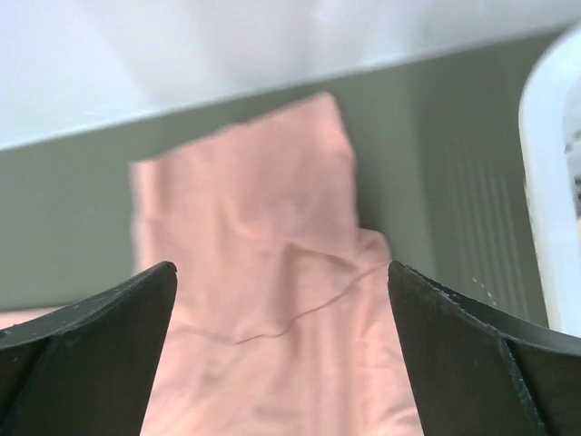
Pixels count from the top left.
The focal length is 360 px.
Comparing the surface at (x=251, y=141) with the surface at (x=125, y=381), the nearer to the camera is the surface at (x=125, y=381).
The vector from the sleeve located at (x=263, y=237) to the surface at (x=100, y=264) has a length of 141 millimetres.
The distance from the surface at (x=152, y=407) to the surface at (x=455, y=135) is 296 millimetres.
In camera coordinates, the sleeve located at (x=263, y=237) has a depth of 259 millimetres.
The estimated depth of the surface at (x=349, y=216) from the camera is 246 millimetres.
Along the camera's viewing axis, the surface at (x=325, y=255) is 249 millimetres out.
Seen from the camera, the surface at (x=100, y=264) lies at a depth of 289 millimetres.
